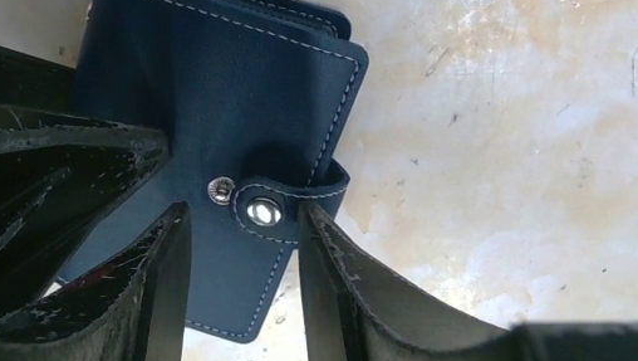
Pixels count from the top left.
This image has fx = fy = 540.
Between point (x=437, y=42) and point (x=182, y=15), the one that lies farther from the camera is point (x=437, y=42).
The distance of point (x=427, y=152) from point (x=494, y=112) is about 2.3 cm.
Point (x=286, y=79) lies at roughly 14.1 cm from the camera.
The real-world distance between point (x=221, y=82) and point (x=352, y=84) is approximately 3.4 cm.
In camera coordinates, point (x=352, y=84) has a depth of 14.4 cm.
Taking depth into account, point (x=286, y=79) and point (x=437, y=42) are 4.8 cm apart.
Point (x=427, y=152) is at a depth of 17.5 cm.
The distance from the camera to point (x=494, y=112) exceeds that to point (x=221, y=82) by 2.8 cm.
